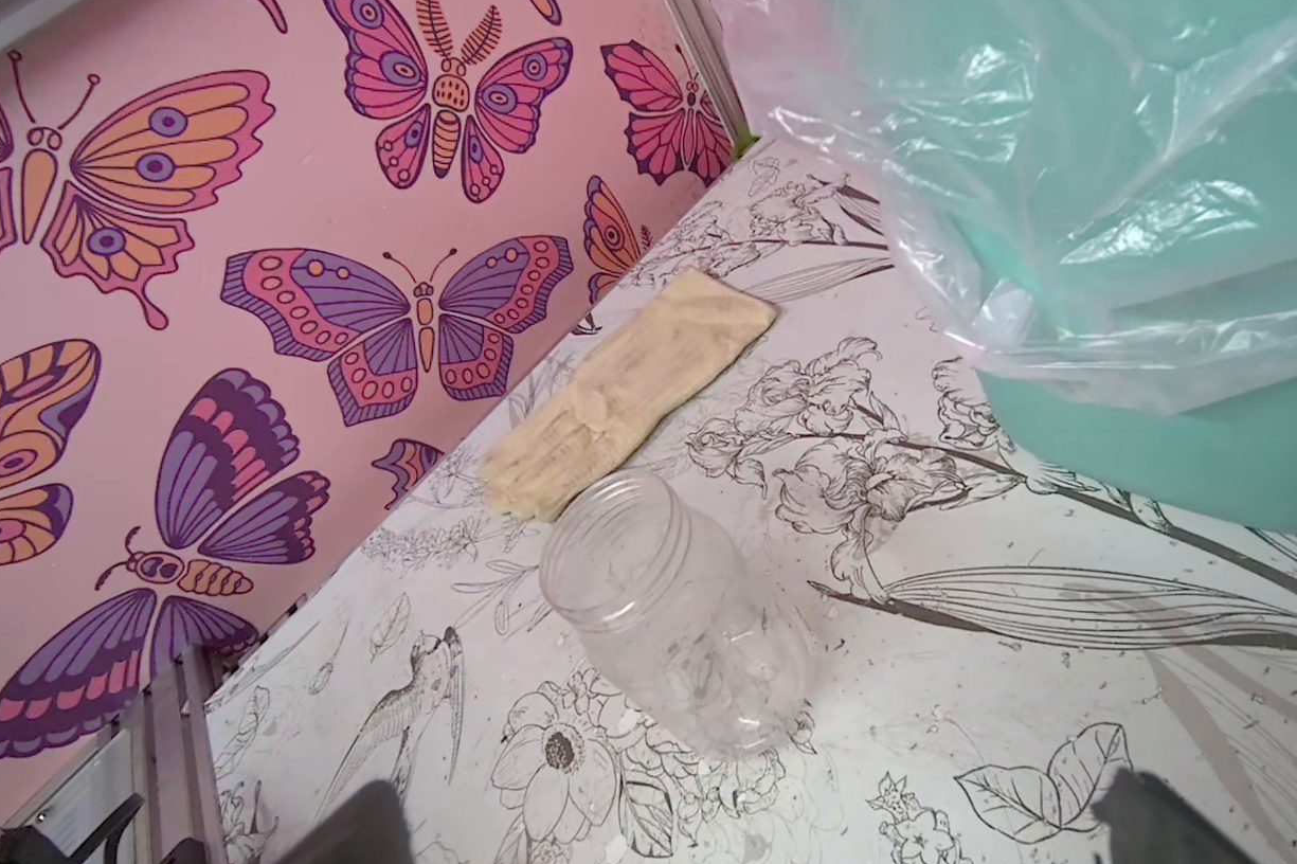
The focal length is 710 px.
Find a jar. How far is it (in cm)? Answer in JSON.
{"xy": [690, 631], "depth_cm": 27.4}
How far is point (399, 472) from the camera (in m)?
0.695
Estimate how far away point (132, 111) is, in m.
0.512
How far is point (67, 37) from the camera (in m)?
0.483
